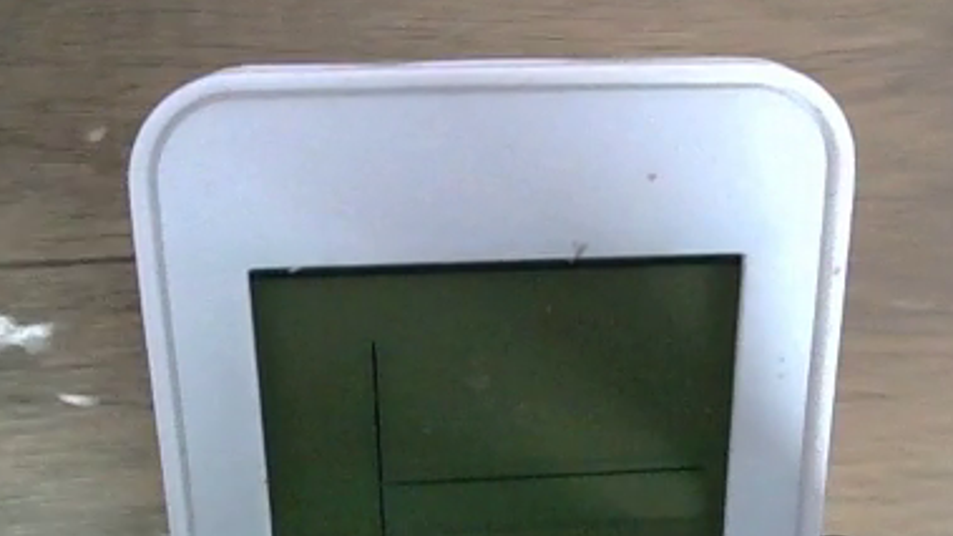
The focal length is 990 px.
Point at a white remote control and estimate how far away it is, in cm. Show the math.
Location: (496, 464)
Edges: (162, 449), (826, 449)
Apparent size = 826 - 162 = 664 px
Physical size ≈ 5.1 cm
Distance from the camera = focal length × physical size / apparent size = 990 × 5.1 / 664 = 7.6 cm
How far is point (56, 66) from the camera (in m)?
0.131
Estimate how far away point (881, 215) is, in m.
0.200
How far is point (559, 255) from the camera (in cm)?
7.2
